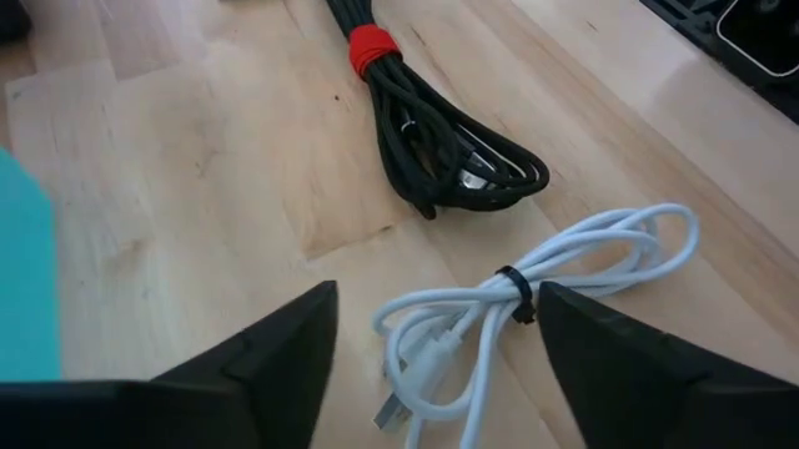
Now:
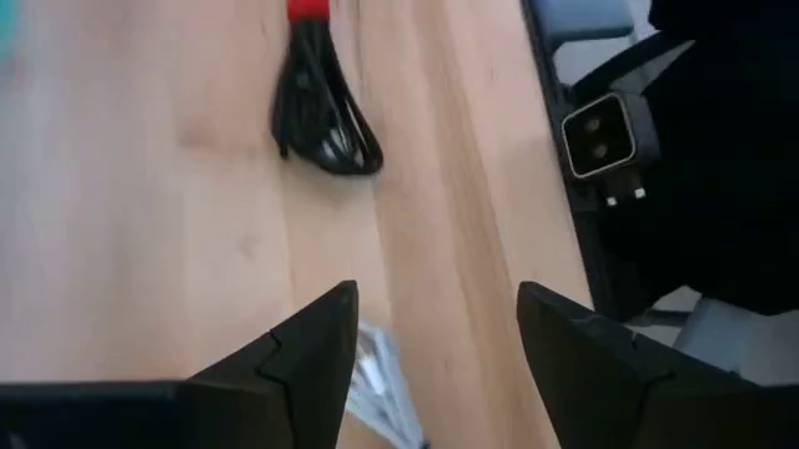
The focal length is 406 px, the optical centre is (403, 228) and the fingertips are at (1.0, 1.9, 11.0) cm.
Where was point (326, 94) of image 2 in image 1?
[443, 123]
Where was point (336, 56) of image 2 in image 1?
[427, 84]
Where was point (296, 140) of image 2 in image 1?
[430, 189]
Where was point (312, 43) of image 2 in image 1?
[396, 80]
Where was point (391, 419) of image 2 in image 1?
out of view
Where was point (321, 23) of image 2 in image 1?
[393, 57]
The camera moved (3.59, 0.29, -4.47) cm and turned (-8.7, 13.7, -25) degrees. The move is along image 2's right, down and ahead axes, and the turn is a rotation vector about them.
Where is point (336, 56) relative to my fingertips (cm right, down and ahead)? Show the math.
In image 1: (427, 84)
Lens distortion: small
Corrected for the turn = (427, 84) rotated by (8.7, -13.7, 25) degrees = (407, 17)
Disparity in x = 407 - 336 = 71 px
Pixels from centre = 407 - 403 = 4 px
Depth = (focal length * move right - pixels from centre * move ahead) / disparity = (406 * 3.59 - 4 * (-4.47)) / 71 = (1457.54 - (-17.88)) / 71 = 1475.42 / 71 = 20.8 cm
Right of the camera = (x - centre x) * depth / focal length = (336 - 403) * 20.8 / 406 = -3.4 cm
Down from the camera = (y - centre y) * depth / focal length = (56 - 228) * 20.8 / 406 = -8.8 cm
From the fingertips = (right, down, depth) - fingertips = (-3.4, -8.8, 20.8) - (1.0, 1.9, 11.0) = (-4.4, -10.7, 9.8) cm
Would closing now pinch that exact spot? no
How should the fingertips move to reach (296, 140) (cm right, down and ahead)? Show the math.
In image 1: (430, 189)
Lens distortion: small
Corrected for the turn = (430, 189) rotated by (8.7, -13.7, 25) degrees = (363, 121)
Disparity in x = 363 - 296 = 67 px
Pixels from centre = 363 - 403 = -40 px
Depth = (focal length * move right - pixels from centre * move ahead) / disparity = (406 * 3.59 - (-40) * (-4.47)) / 67 = (1457.54 - 178.8) / 67 = 1278.74 / 67 = 19.1 cm
Right of the camera = (x - centre x) * depth / focal length = (296 - 403) * 19.1 / 406 = -5.0 cm
Down from the camera = (y - centre y) * depth / focal length = (140 - 228) * 19.1 / 406 = -4.1 cm
From the fingertips = (right, down, depth) - fingertips = (-5.0, -4.1, 19.1) - (1.0, 1.9, 11.0) = (-6.0, -6.0, 8.1) cm
Would closing now pinch that exact spot? no
